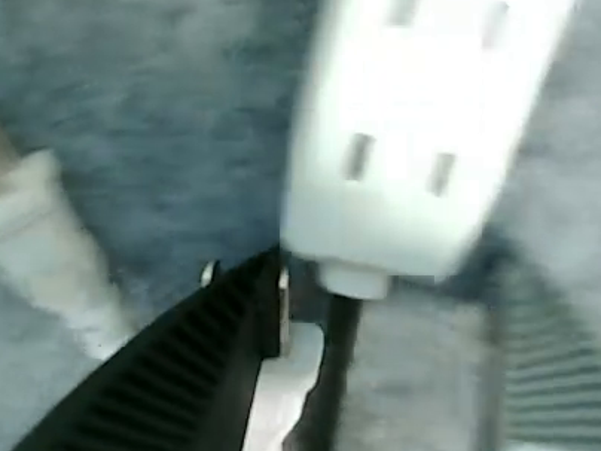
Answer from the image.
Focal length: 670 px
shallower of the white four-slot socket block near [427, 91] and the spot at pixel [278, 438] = white four-slot socket block near [427, 91]
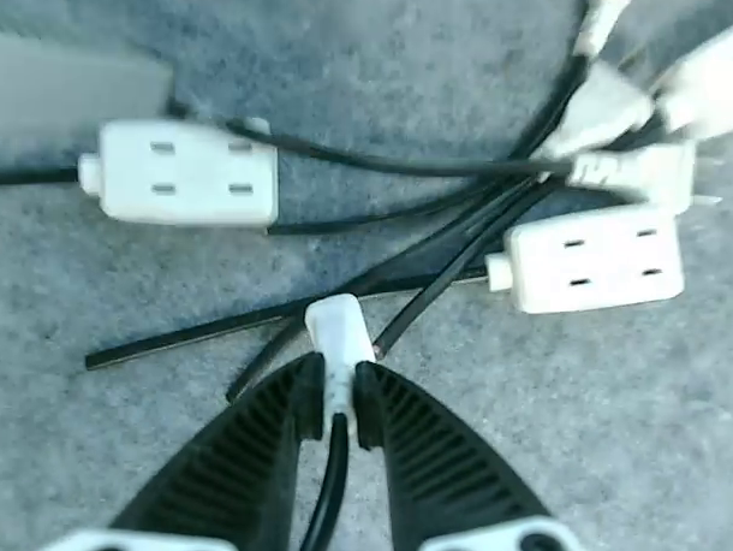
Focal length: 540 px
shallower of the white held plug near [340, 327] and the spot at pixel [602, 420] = white held plug near [340, 327]
